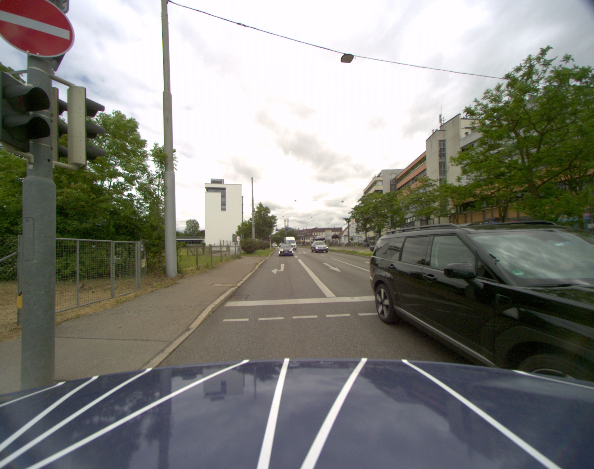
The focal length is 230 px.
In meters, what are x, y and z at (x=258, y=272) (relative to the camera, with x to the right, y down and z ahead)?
(-2.20, 2.20, 12.75)

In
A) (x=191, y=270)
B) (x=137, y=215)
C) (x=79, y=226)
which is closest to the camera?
(x=79, y=226)

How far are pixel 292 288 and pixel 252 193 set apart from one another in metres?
28.6

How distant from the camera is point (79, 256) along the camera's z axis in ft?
23.5

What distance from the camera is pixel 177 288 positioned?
305 inches

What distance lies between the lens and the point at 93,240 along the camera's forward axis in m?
8.85

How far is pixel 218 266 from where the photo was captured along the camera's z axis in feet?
46.3

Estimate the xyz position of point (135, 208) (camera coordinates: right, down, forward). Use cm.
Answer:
(-606, -95, 836)

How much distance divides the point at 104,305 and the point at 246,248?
21698 millimetres

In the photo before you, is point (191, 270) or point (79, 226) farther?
point (191, 270)

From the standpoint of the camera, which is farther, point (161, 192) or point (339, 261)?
point (339, 261)

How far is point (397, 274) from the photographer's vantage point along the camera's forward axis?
11.1 ft

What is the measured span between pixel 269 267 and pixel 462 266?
12509 mm

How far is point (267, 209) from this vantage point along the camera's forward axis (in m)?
41.1

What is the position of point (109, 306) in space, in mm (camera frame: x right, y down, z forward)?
(-4716, 1803, 5480)

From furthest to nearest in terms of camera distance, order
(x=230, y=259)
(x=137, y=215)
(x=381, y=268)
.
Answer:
(x=230, y=259) > (x=137, y=215) > (x=381, y=268)

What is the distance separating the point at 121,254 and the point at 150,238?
4.88 feet

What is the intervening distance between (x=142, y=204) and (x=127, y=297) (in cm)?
386

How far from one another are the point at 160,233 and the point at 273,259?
1423cm

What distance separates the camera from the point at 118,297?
6358 millimetres

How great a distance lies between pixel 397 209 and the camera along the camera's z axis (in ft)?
166

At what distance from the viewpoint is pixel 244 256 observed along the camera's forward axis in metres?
26.0

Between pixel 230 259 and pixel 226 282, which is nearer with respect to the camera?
pixel 226 282
